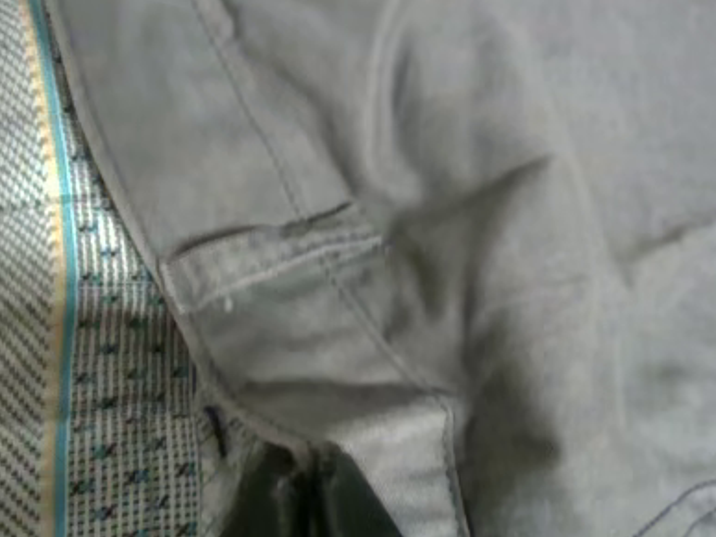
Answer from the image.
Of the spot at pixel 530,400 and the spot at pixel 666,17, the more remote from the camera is the spot at pixel 666,17.
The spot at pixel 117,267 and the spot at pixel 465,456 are 3.3 inches apart.
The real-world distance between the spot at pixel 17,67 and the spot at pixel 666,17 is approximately 8.7 inches.
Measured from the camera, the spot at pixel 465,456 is 5.2 inches away.
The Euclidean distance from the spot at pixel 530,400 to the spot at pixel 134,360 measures 3.3 inches.
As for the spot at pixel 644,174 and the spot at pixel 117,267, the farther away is the spot at pixel 644,174.
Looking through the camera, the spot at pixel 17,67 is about 4.8 inches away.
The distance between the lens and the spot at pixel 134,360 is 4.3 inches.
